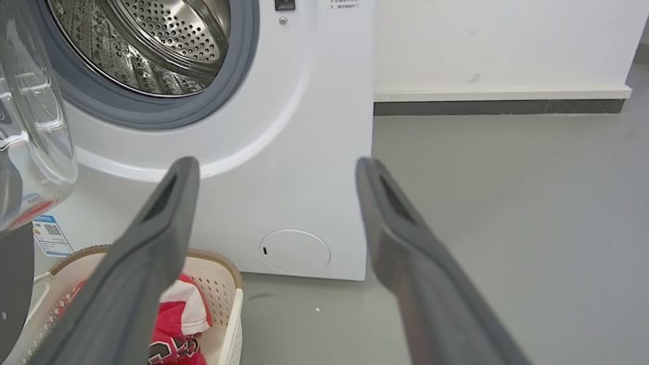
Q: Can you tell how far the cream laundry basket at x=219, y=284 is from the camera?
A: Approximately 59.5 centimeters.
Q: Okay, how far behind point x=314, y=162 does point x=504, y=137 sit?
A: Approximately 51.9 centimeters.
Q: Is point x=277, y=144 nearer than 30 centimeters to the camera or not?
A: No.
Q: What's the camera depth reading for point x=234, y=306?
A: Approximately 49.2 centimeters.
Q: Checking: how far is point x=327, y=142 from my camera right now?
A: Approximately 51.4 centimeters.
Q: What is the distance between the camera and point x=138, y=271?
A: Approximately 7.6 centimeters.
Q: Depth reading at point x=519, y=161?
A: Approximately 98.2 centimeters.
